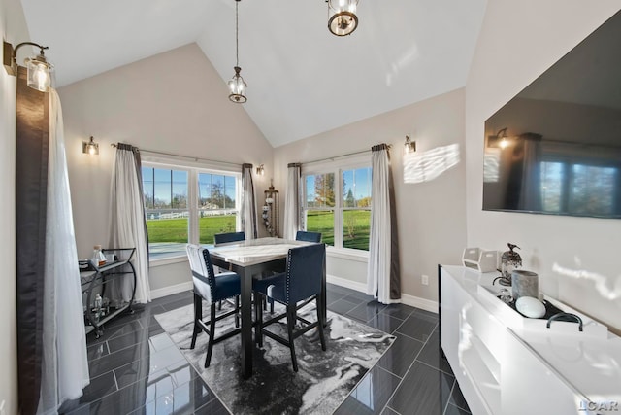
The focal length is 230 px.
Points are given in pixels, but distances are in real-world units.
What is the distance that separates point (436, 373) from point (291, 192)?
3381mm

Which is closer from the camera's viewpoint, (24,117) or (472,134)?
(24,117)

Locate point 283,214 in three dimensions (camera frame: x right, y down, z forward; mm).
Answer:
(-566, 144, 4887)

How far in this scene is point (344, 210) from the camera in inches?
158

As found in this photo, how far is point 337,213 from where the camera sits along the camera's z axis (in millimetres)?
4082

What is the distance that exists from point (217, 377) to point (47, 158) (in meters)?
1.89

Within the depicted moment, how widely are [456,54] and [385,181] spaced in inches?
60.5

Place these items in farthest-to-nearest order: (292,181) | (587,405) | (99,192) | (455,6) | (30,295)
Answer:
1. (292,181)
2. (99,192)
3. (455,6)
4. (30,295)
5. (587,405)

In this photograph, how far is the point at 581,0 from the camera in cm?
117

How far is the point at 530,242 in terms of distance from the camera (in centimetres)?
157

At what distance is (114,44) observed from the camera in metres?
2.58

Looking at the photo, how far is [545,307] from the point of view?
4.00 ft

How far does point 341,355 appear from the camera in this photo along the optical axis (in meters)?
2.08

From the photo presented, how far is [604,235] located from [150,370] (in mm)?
3070

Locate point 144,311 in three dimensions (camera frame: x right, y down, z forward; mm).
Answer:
(-2134, 1332, 2953)

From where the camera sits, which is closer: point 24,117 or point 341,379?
point 24,117

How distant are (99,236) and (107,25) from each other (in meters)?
2.36

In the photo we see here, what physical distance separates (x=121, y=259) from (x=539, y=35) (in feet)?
14.6

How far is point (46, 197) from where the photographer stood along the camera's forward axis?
4.48 ft

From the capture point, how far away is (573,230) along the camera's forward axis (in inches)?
48.3

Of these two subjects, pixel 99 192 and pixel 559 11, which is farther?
pixel 99 192

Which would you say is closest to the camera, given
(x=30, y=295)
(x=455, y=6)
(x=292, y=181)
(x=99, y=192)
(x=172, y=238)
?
(x=30, y=295)

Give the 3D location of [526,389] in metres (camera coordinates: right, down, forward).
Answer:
(0.88, 0.74, 0.94)
